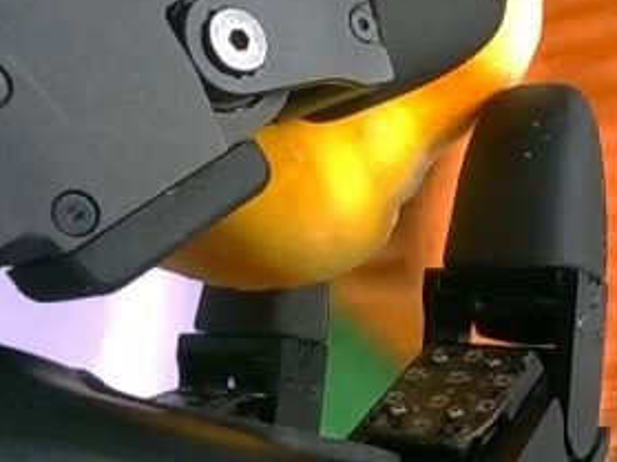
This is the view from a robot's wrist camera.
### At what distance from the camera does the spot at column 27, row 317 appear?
249 millimeters

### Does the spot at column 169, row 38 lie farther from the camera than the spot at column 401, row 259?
Nope

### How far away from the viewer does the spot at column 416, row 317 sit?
315 millimeters

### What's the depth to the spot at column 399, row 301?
316 millimeters

